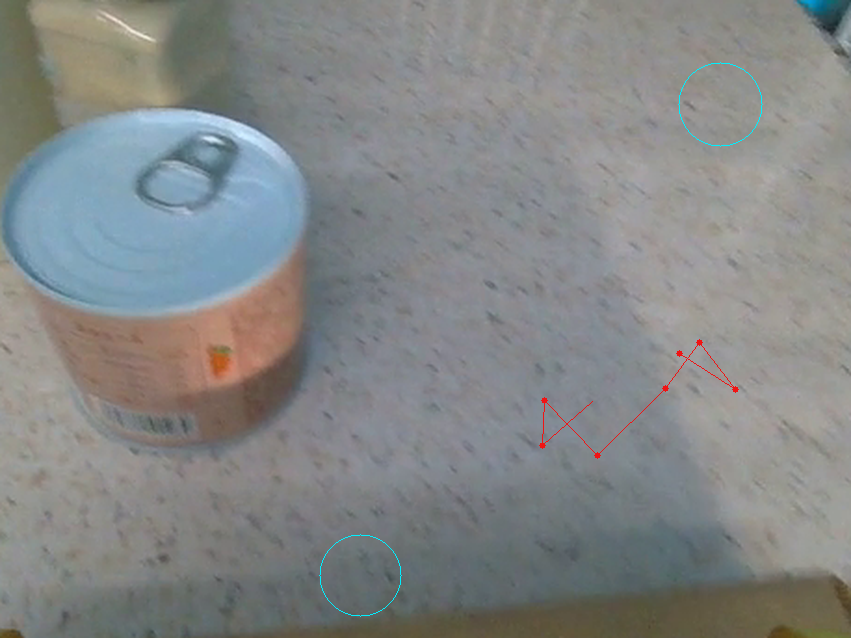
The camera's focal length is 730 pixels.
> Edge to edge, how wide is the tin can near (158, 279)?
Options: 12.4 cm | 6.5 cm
6.5 cm
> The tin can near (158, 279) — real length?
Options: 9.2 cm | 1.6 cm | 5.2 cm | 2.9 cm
9.2 cm
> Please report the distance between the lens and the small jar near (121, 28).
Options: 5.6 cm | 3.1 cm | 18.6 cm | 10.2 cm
18.6 cm
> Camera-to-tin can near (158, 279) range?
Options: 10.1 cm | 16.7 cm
16.7 cm
